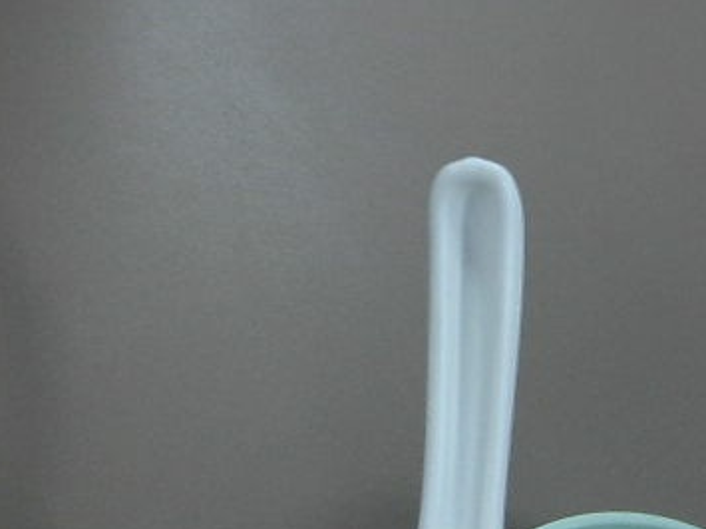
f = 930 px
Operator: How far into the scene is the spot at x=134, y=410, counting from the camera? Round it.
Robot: 11 in
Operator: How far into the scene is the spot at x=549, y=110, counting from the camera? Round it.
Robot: 15 in
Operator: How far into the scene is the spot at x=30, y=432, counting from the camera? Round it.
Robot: 11 in
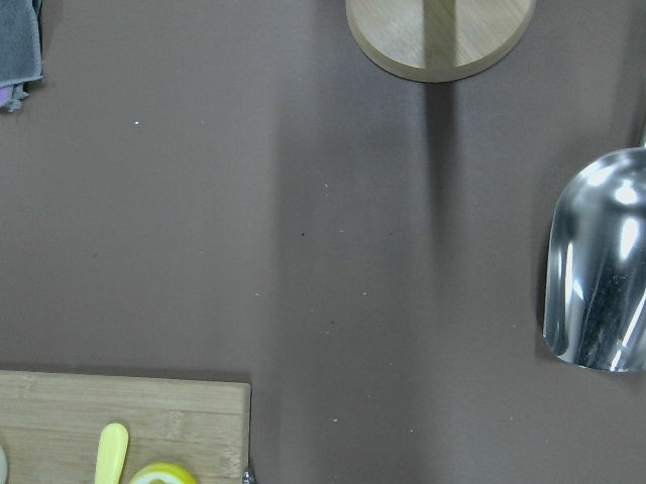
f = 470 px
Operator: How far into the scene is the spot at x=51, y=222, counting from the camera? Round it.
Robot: 16 in
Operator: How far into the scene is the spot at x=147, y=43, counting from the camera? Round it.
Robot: 17 in
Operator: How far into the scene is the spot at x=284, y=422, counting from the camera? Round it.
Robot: 14 in
